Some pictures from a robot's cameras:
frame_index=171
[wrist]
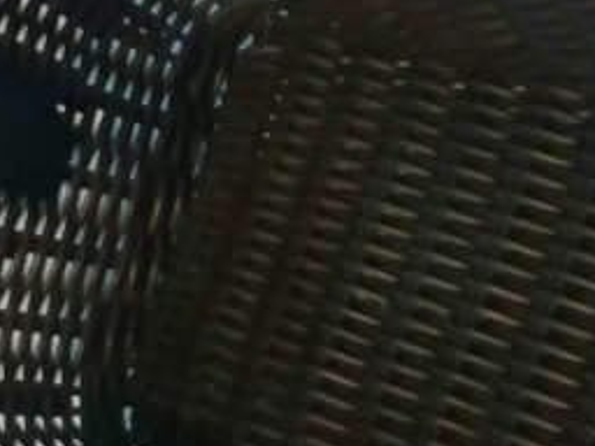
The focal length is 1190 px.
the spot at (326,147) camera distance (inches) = 15
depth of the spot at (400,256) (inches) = 13
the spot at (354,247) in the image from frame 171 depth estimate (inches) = 14
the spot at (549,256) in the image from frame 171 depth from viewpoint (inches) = 12
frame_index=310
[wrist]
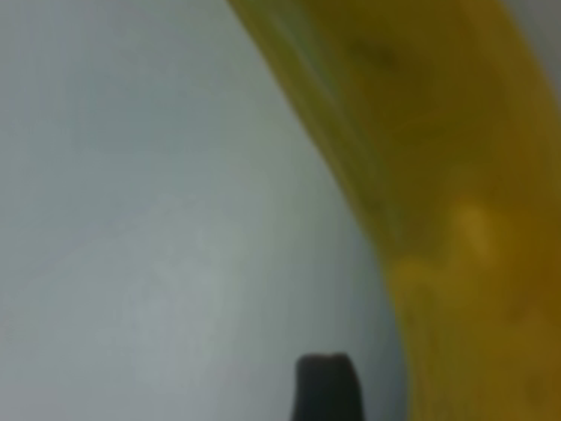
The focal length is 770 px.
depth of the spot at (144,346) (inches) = 8
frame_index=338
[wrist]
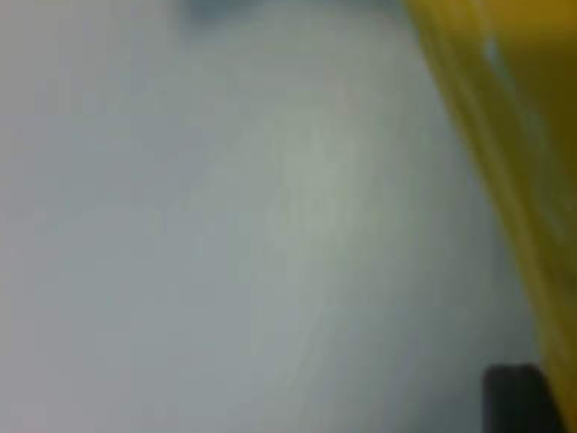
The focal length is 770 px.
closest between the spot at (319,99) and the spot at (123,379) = spot at (319,99)
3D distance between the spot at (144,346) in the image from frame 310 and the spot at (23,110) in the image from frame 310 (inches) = 3
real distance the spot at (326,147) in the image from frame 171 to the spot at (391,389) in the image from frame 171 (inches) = 3
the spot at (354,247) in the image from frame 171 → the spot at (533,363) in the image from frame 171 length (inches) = 3
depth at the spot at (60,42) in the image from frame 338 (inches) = 6
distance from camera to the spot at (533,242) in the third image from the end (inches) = 13
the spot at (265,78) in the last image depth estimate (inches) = 6
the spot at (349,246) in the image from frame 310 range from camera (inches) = 8
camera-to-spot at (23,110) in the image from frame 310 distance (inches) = 8
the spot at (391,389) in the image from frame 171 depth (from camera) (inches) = 13
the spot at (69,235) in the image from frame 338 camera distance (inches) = 7
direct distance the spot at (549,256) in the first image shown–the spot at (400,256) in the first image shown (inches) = 2
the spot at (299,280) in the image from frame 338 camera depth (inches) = 6
